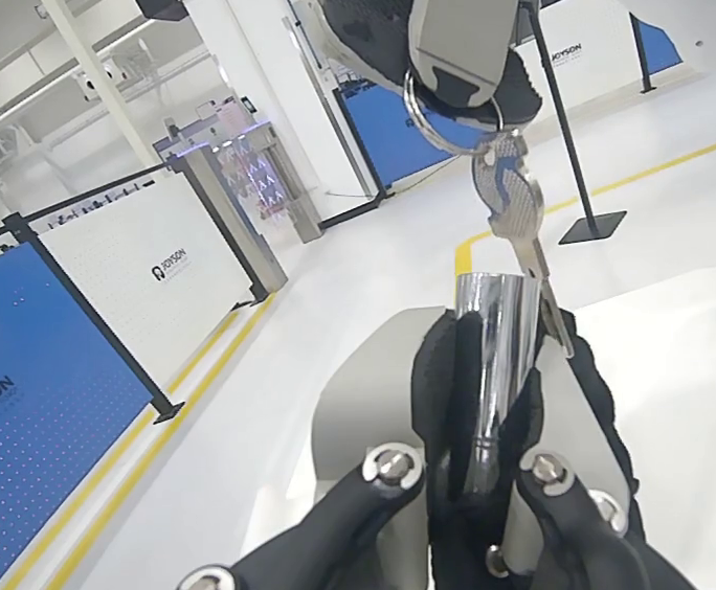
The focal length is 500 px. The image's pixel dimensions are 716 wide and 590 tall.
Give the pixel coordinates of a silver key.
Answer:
(512, 193)

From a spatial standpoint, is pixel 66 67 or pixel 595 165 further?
pixel 66 67

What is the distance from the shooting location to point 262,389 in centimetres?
259.9

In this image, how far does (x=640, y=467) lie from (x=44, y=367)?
2.550 metres

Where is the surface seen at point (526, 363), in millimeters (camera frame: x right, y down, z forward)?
(36, 15, 104)

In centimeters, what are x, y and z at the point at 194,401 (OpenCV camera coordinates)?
(-89.5, 58.7, 288.0)

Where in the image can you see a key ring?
[445,121]

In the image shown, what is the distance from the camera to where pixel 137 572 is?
1.716 m

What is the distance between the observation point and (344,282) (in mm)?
3573

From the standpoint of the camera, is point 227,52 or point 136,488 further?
point 227,52

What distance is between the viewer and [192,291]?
3509mm

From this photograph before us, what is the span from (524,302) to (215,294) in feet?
12.337

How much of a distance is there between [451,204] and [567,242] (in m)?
1.711

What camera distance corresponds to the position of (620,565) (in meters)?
0.066

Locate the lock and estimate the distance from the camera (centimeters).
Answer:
(491,342), 10.5 centimeters

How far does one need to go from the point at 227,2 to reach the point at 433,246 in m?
3.087

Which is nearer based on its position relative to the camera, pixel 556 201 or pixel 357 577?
pixel 357 577

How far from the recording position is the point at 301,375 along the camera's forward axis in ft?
8.287

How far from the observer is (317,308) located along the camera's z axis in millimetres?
3338

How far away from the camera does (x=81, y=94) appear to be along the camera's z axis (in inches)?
232.28
